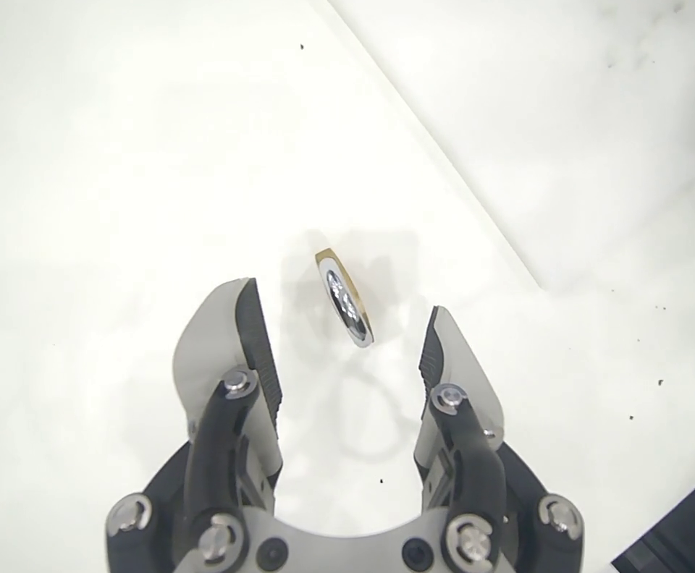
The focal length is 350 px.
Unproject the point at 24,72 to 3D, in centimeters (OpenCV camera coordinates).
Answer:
(-15.8, -10.5, 16.5)

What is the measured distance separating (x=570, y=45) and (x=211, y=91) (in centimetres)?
17.6

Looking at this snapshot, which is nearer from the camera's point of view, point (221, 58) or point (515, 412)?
point (221, 58)

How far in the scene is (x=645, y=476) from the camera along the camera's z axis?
198 millimetres

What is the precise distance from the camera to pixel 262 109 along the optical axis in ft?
0.558

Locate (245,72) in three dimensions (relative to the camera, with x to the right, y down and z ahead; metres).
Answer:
(-0.048, -0.101, 0.169)

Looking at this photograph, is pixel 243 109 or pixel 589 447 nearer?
pixel 243 109

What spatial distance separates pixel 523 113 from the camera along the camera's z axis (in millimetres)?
172

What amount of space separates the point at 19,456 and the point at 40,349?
6.9 centimetres

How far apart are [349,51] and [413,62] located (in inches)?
1.22

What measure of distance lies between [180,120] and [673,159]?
25.4 centimetres

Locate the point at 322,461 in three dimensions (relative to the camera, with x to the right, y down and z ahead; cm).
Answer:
(-1.4, 9.9, 18.8)

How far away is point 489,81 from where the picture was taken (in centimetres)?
17.1

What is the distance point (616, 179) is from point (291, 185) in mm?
167

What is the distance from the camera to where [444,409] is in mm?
86

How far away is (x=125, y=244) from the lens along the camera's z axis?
0.174 metres

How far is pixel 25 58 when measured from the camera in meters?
0.164

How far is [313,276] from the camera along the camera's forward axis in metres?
0.178

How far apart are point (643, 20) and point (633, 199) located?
91mm

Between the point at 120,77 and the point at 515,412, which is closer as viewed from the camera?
the point at 120,77

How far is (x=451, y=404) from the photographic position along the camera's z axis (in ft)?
0.284
